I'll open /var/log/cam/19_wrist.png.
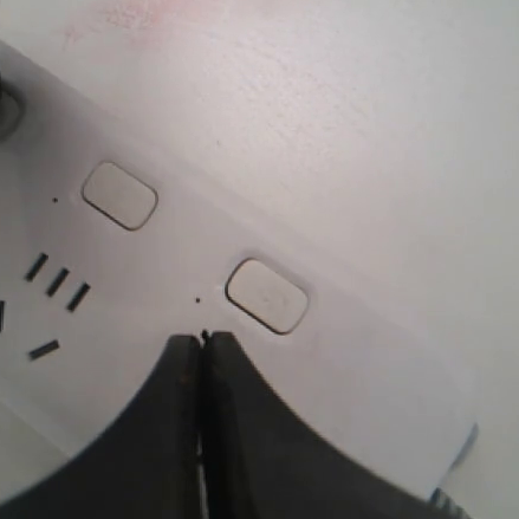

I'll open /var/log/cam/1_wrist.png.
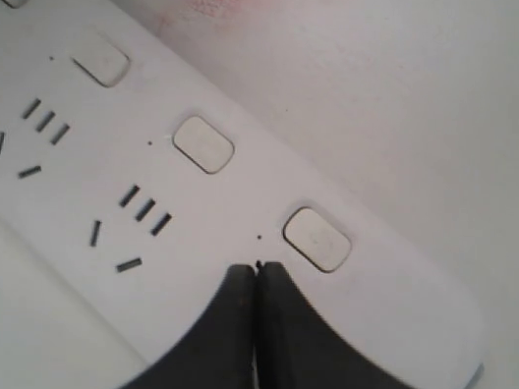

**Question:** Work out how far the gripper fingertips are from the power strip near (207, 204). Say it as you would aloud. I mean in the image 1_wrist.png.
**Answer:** forty millimetres

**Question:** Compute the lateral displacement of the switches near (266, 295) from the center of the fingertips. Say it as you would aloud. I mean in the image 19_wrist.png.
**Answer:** right: sixteen millimetres

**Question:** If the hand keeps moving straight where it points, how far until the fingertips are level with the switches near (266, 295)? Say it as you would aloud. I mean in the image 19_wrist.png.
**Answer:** thirty-four millimetres

